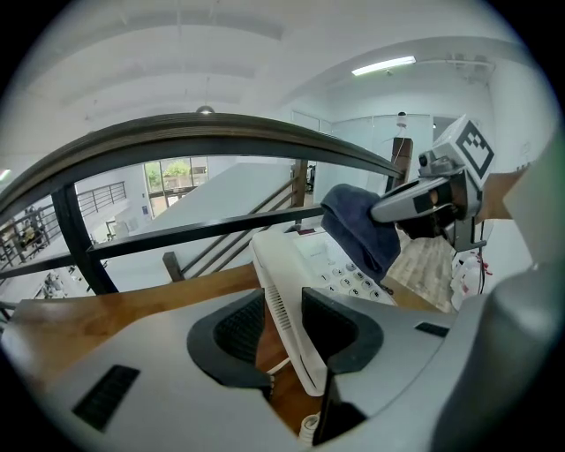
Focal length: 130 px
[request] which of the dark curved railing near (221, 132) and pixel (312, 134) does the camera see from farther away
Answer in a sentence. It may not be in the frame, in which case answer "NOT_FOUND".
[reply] Between pixel (312, 134) and the dark curved railing near (221, 132), the one that lies farther from the camera is pixel (312, 134).
